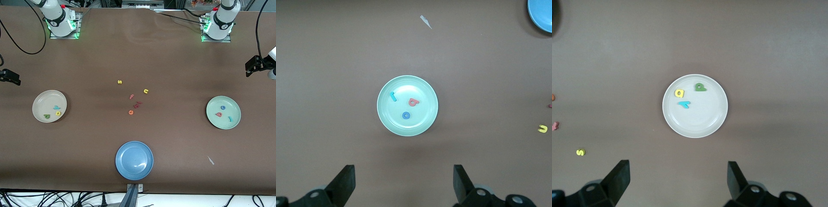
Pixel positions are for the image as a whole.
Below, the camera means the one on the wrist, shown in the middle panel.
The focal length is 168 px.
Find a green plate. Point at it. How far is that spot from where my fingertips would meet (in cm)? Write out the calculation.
Where the fingertips would meet: pixel (404, 168), depth: about 16.4 cm
Green plate: pixel (423, 122), depth: about 55.2 cm
Ahead = object depth - fingertip depth = 55.2 - 16.4 = 38.8 cm
Right of the fingertips: about 3.8 cm
Down from the fingertips: about -0.7 cm
Total distance = sqrt(ahead^2 + right^2 + down^2) = sqrt(38.8^2 + 3.8^2 + (-0.7)^2) = 39.0 cm
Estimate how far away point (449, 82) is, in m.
0.552
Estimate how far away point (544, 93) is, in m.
0.546
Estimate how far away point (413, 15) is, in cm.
53.7
